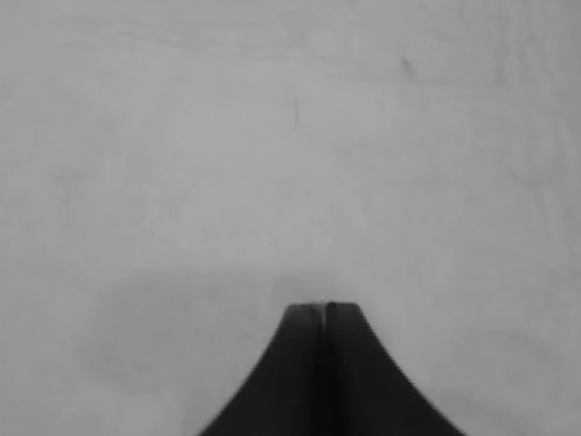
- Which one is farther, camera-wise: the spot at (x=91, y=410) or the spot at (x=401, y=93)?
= spot at (x=401, y=93)
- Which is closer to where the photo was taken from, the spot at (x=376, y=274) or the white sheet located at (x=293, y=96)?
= spot at (x=376, y=274)
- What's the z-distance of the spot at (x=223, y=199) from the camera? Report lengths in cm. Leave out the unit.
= 20.9
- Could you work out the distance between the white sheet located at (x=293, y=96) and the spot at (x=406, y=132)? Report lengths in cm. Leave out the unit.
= 4.7
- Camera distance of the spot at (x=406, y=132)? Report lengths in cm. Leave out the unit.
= 23.9
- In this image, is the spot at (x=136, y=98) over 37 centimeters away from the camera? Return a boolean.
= False
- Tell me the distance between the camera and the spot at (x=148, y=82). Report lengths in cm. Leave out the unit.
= 23.2
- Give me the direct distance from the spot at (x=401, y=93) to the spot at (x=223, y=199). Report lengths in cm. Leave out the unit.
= 9.3
